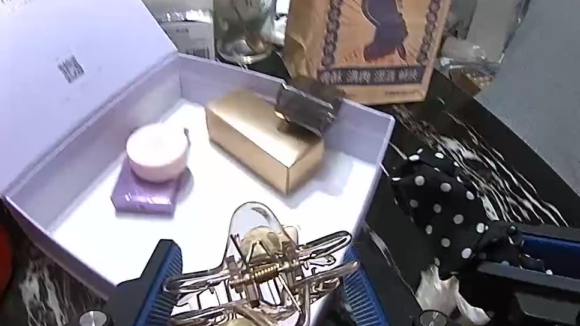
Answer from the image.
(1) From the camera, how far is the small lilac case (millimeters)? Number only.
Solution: 276
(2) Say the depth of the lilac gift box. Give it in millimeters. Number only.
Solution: 251
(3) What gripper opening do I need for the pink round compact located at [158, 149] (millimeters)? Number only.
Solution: 50
